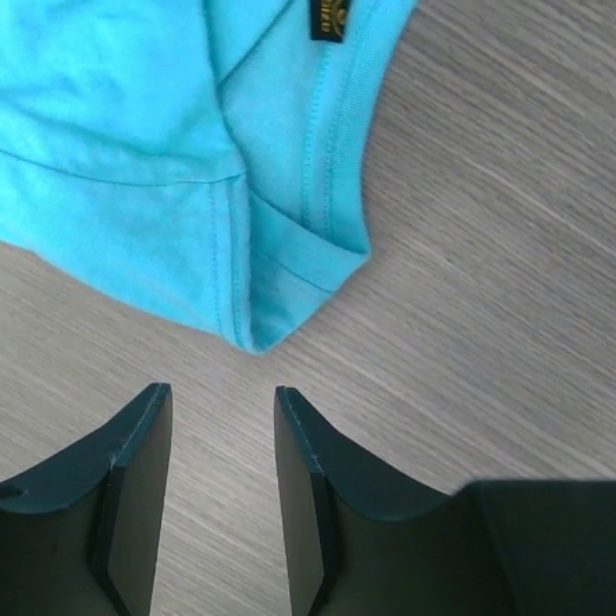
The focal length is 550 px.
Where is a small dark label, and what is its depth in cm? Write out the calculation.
Position in the image: (334, 34)
Edges: (310, 21), (345, 21)
Size in pixels = 345 - 310 = 35 px
Actual size ~ 1.2 cm
Distance = focal length * actual size / size in pixels = 550 * 1.2 / 35 = 18.9 cm
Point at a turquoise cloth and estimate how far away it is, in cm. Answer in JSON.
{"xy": [167, 146], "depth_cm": 19.3}
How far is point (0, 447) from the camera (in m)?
0.262
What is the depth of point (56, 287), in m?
0.234
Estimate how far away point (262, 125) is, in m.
0.197
